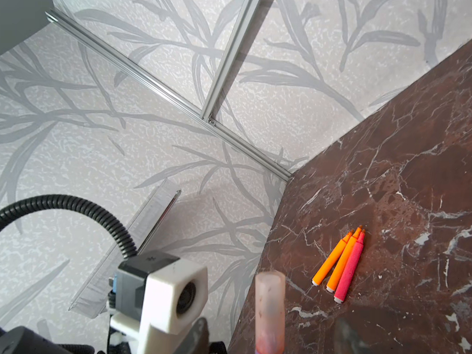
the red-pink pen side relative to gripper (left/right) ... right
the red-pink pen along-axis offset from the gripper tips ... 25 cm
